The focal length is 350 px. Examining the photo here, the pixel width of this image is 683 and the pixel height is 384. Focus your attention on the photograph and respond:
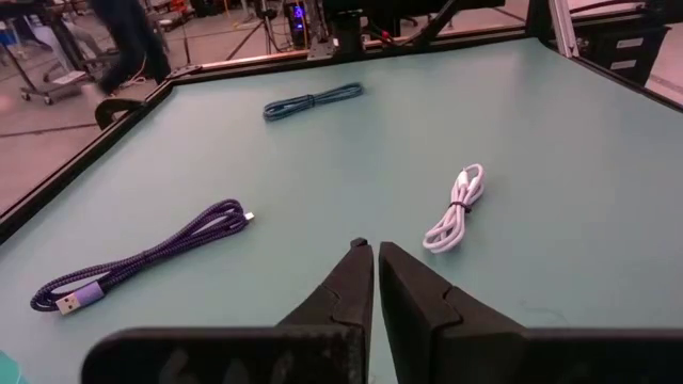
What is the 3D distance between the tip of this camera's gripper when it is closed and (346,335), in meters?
0.076

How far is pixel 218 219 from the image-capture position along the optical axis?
351 millimetres

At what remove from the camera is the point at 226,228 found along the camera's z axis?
34.8cm

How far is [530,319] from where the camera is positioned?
24.1 centimetres

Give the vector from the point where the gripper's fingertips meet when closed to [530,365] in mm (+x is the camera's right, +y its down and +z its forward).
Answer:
(9, -1, -74)

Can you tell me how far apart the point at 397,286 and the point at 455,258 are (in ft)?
0.756

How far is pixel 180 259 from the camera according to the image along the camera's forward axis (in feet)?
1.095

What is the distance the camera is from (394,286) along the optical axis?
0.270 feet

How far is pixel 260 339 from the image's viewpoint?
0.034 meters

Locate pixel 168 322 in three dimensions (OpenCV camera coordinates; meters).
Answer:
(-0.142, 0.102, 0.276)

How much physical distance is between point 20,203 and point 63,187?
2.19 inches

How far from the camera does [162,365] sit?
0.115 ft

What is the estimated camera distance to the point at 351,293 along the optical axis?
2.74 inches

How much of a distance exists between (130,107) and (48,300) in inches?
18.41

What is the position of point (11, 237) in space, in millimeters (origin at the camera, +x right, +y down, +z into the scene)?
(-392, 49, 402)

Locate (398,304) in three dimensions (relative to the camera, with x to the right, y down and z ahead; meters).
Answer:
(0.013, 0.025, 0.080)

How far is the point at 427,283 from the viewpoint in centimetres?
7.6

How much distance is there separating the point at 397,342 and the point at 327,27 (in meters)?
0.782

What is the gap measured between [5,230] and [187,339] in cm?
52.1

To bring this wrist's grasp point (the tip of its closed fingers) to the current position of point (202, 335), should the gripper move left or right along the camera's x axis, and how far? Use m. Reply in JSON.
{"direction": "left", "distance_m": 0.024}
